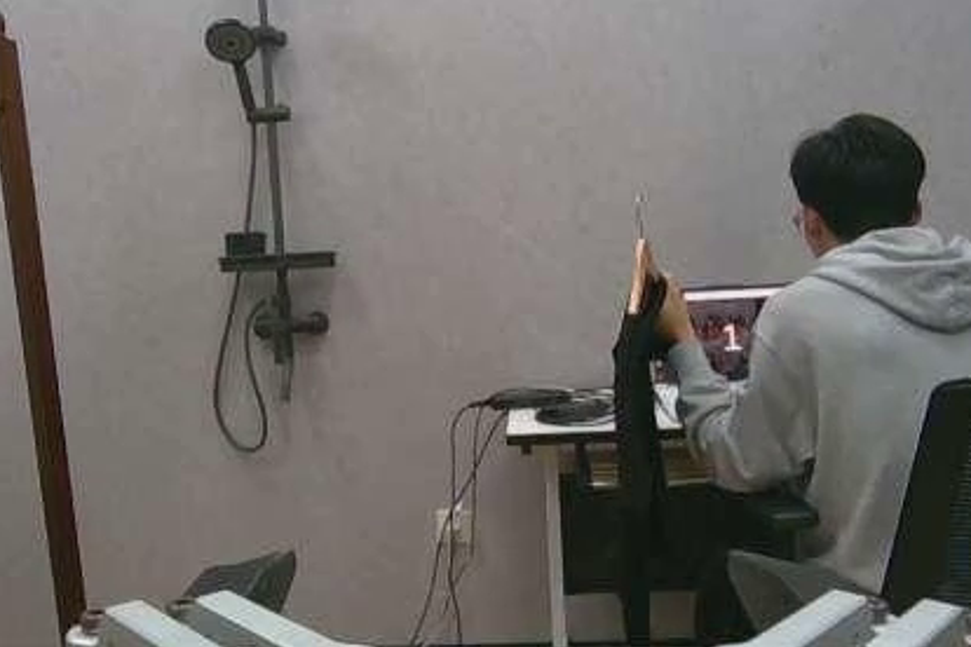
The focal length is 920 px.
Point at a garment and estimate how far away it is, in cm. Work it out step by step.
Position in the image: (899, 315)
Edge pixels: (762, 485), (962, 240)
Apparent span = √((962 − 762)² + (485 − 240)²) = 316 px
True span ≈ 44.5 cm
Distance from the camera = focal length × true span / apparent span = 920 × 44.5 / 316 = 129.6 cm
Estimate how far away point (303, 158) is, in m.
2.31
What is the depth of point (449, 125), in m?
2.27
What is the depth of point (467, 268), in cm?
231.4
